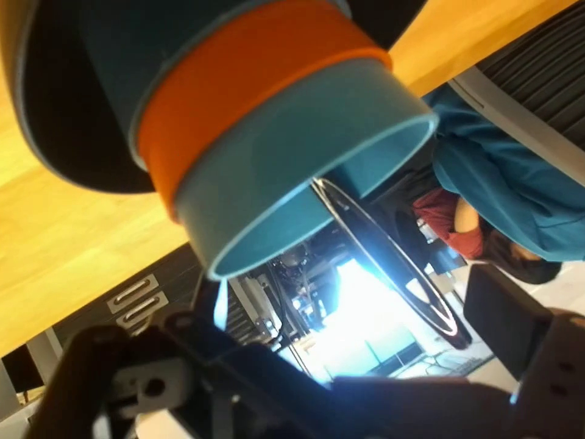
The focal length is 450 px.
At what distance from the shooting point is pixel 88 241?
1.221 feet

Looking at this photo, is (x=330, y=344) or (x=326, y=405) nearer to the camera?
(x=326, y=405)

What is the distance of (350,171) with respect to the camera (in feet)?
0.524

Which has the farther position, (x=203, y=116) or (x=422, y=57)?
(x=422, y=57)

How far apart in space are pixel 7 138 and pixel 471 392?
227mm

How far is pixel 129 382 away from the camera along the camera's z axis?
0.105 m

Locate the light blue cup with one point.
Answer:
(294, 143)

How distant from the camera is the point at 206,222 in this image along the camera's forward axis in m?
0.108

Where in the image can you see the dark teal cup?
[141,58]

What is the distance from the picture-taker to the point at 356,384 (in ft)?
0.288

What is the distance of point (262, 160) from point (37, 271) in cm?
34.3

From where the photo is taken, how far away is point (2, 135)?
20.9cm

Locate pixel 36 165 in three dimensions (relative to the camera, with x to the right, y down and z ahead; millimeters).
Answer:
(-146, -31, 244)

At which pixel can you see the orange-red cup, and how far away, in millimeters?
(253, 88), 104 millimeters

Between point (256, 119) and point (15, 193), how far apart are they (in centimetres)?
21.7

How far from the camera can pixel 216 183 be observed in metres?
0.105

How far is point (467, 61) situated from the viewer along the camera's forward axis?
564mm

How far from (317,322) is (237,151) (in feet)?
11.896

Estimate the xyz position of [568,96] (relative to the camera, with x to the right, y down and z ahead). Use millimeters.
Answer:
(376, -168, 643)

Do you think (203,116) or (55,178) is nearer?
(203,116)
